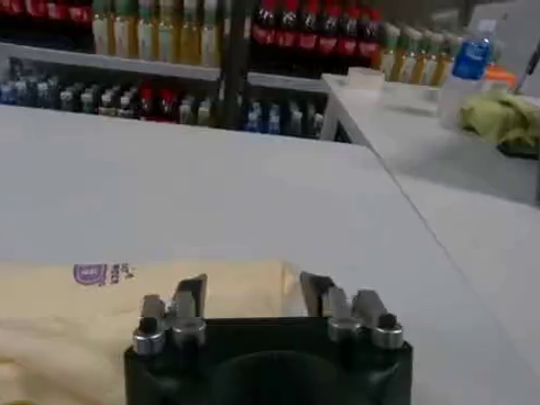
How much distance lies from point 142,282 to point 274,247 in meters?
0.128

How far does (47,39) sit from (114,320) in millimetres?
1322

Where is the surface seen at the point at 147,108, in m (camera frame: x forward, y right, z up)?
(1.311, -0.447, 0.343)

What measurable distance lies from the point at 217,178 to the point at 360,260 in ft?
0.651

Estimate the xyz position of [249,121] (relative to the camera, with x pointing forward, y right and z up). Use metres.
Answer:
(1.348, -0.079, 0.297)

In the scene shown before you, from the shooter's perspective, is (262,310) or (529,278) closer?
(262,310)

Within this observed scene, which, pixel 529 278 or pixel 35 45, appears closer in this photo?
pixel 529 278

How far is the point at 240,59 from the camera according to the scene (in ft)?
3.823

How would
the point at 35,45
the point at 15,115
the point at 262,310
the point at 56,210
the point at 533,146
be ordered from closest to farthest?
1. the point at 262,310
2. the point at 56,210
3. the point at 15,115
4. the point at 533,146
5. the point at 35,45

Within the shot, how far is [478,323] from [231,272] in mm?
210

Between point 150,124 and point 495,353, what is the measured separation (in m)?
0.517

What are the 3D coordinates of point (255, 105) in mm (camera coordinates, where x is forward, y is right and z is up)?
(1437, -58, 381)

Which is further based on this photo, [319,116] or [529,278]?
[319,116]

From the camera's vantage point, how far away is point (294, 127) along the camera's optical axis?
135.8cm

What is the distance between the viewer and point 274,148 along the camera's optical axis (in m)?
0.560

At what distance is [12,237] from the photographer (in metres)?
0.304

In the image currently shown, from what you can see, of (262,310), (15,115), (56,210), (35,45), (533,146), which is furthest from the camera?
(35,45)

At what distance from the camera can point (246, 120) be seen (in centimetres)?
136.3

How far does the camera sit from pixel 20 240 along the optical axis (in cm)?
30.2

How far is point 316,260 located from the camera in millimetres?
345

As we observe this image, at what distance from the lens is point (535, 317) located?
1.071 feet

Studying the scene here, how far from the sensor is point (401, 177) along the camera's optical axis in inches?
21.25

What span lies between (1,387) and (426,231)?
1.334ft
